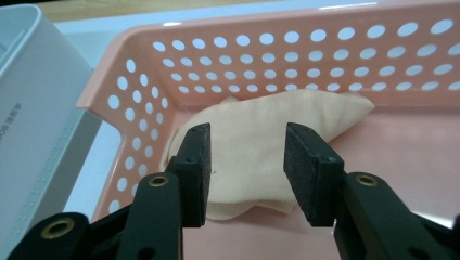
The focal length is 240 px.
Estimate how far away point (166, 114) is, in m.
0.20
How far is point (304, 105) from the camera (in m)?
0.15
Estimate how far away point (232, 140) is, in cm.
16.2
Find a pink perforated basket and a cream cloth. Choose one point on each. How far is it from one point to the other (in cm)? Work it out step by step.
Pink perforated basket: pixel (378, 50), depth ≈ 13.9 cm
Cream cloth: pixel (250, 183), depth ≈ 13.6 cm
Offset in the image plane ≈ 10.9 cm
Depth offset = 13.9 - 13.6 = 0.3 cm
Straight-line distance = sqrt(offset in the image plane^2 + depth offset^2) = sqrt(10.9^2 + 0.3^2) = 10.9 cm
